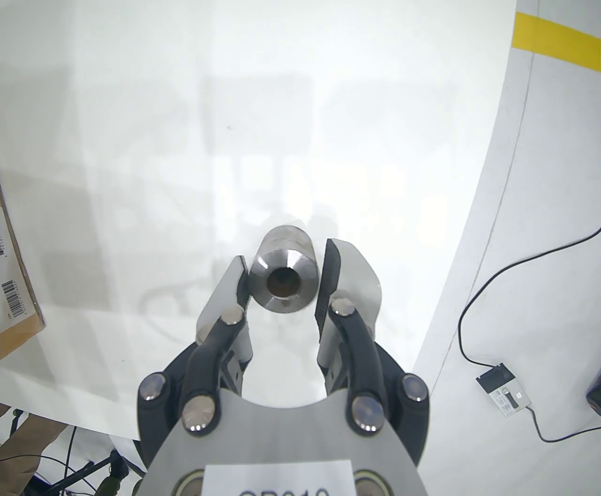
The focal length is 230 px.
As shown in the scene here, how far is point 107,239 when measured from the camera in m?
0.17

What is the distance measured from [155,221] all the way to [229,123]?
0.09 metres

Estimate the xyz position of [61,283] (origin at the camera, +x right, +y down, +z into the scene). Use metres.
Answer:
(-0.206, 0.028, 0.188)

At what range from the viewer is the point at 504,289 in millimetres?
781

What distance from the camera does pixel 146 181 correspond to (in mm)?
154

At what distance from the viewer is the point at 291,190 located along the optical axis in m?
0.15

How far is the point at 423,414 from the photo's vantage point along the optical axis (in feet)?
0.22

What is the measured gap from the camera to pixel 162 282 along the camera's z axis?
0.18 metres

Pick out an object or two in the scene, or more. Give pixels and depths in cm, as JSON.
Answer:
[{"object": "short metal cylinder", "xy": [284, 281], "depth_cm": 11.2}]

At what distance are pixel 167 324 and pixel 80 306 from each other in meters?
0.08

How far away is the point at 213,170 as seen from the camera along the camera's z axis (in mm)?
149

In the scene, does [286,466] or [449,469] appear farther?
[449,469]

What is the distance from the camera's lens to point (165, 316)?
0.638ft

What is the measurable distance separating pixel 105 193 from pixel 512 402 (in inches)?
54.69

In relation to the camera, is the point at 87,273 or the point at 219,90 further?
the point at 87,273

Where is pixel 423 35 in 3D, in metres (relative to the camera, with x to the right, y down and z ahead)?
(0.070, -0.120, 0.116)

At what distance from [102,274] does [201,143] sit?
0.453 ft

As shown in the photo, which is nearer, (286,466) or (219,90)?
(286,466)
